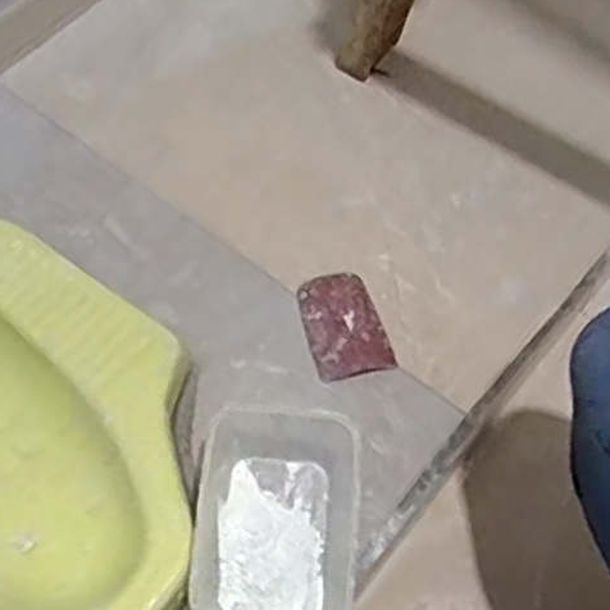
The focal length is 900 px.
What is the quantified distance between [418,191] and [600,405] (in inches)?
14.90

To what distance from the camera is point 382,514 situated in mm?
728

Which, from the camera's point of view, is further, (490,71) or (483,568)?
(490,71)

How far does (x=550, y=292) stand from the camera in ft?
2.83

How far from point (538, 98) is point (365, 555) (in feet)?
1.83

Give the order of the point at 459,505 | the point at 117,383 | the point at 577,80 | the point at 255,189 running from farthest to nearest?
1. the point at 577,80
2. the point at 255,189
3. the point at 459,505
4. the point at 117,383

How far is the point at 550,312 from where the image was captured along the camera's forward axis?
86.1cm

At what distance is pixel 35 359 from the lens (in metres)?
0.81

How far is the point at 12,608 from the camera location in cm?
66.9

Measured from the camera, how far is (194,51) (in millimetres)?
957

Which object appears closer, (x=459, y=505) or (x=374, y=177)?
(x=459, y=505)

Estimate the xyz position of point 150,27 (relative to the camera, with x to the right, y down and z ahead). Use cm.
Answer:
(-16.3, -29.1, 95.8)

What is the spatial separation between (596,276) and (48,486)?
54.3cm

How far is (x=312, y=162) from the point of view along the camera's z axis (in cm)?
91.1

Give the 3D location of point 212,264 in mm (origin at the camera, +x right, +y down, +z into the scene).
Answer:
(-87, -37, 845)

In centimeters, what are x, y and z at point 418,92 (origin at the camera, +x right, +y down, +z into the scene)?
(11.8, -22.0, 95.5)

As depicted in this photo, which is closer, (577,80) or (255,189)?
(255,189)

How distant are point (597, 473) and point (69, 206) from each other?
0.54 meters

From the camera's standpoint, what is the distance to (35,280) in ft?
2.50

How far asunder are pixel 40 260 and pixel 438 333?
362 millimetres

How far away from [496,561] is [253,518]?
0.760ft

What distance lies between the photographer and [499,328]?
0.84 m

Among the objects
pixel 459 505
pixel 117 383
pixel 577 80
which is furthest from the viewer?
pixel 577 80
